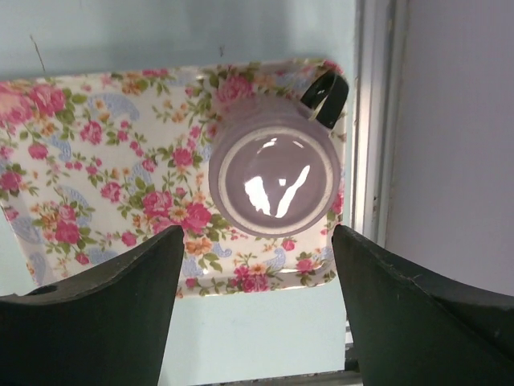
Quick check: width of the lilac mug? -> 76 millimetres
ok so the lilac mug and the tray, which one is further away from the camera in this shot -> the tray
